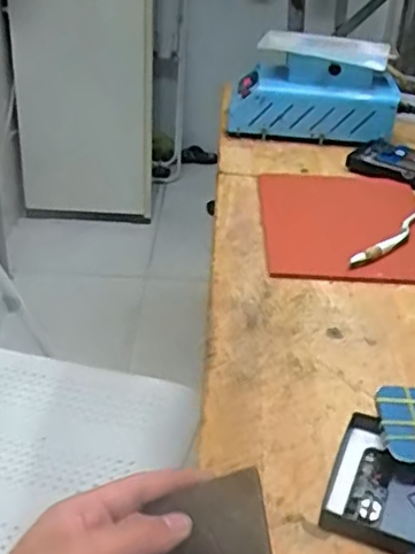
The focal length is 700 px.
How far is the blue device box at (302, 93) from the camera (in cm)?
95.7
